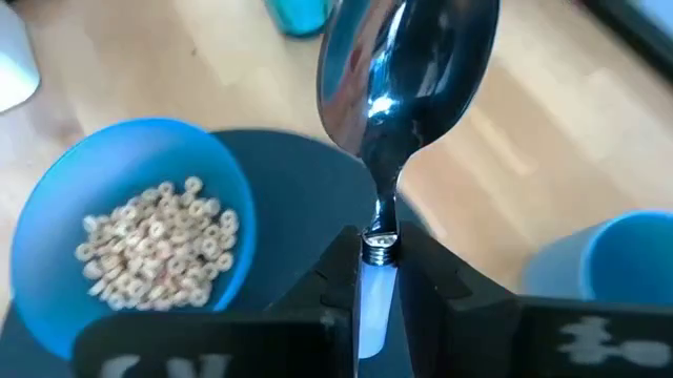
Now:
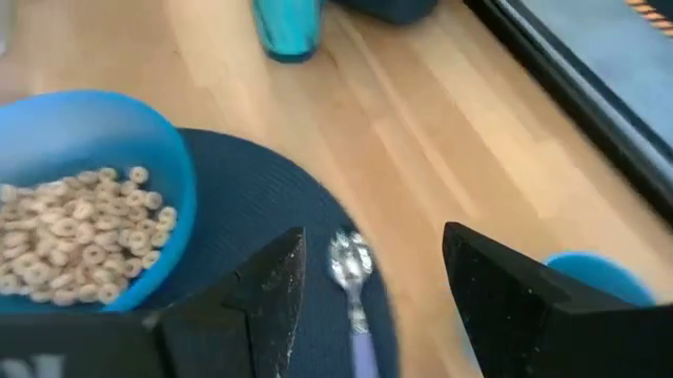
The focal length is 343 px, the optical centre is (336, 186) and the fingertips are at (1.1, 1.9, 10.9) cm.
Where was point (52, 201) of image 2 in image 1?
[128, 224]
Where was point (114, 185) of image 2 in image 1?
[174, 198]
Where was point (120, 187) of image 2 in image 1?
[180, 199]
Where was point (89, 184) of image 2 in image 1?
[154, 201]
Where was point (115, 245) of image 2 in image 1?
[191, 254]
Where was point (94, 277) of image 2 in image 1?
[182, 284]
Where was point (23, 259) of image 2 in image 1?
[122, 278]
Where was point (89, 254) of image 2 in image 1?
[173, 266]
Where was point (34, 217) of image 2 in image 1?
[119, 241]
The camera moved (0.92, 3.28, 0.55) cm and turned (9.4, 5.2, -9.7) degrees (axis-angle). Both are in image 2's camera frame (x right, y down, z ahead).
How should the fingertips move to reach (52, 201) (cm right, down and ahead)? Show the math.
Match in image 1: (128, 224)
Lens distortion: small
Without the rotation = (128, 224) rotated by (-9.4, -5.2, 9.7) degrees = (68, 244)
Parallax in y = 244 − 201 = 43 px
Pixels from centre = 244 − 186 = 58 px
Depth = (focal length × move down − pixels from centre × move ahead) / parallax = (343 × 3.28 − 58 × 0.55) / 43 = (1125.04 − 31.9) / 43 = 1093.14 / 43 = 25.4 cm
Right of the camera ≈ -21.3 cm
Down from the camera ≈ 1.1 cm
From the fingertips = (right, down, depth) − fingertips = (-21.3, 1.1, 25.4) − (1.1, 1.9, 10.9) = (-22.4, -0.8, 14.5) cm
Is that point where the fingertips would close? no
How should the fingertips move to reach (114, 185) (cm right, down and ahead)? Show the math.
Match in image 1: (174, 198)
Lens distortion: small
Without the rotation = (174, 198) rotated by (-9.4, -5.2, 9.7) degrees = (127, 225)
Parallax in y = 225 − 185 = 40 px
Pixels from centre = 225 − 186 = 39 px
Depth = (focal length × move down − pixels from centre × move ahead) / parallax = (343 × 3.28 − 39 × 0.55) / 40 = (1125.04 − 21.45) / 40 = 1103.59 / 40 = 27.6 cm
Right of the camera ≈ -18.1 cm
Down from the camera ≈ -0.1 cm
From the fingertips = (right, down, depth) − fingertips = (-18.1, -0.1, 27.6) − (1.1, 1.9, 10.9) = (-19.2, -2.0, 16.7) cm
Is that point where the fingertips would close? no
